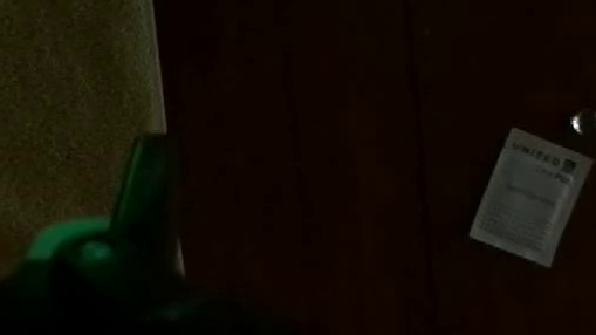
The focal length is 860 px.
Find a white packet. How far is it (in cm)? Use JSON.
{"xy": [532, 197], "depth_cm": 55.9}
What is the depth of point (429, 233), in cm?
55.3
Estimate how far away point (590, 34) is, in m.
0.556
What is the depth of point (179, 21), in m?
0.523
